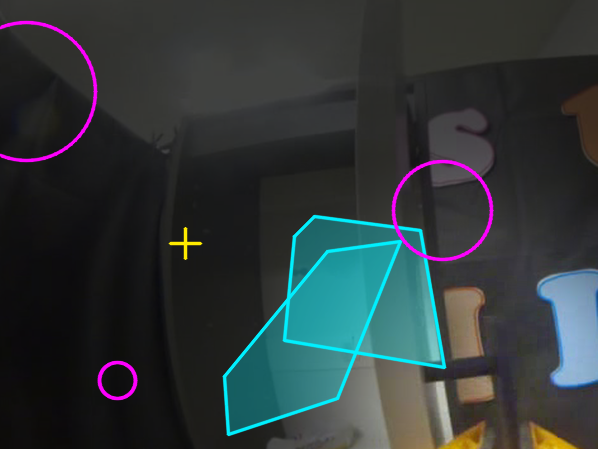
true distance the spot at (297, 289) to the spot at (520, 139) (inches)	25.5
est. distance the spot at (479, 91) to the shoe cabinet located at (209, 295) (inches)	32.9
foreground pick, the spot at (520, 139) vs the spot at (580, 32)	spot at (520, 139)
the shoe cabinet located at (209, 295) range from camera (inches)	26.0
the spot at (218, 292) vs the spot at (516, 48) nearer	spot at (218, 292)
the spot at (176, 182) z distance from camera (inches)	24.2
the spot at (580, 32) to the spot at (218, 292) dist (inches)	75.8
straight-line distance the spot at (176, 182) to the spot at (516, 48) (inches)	90.0
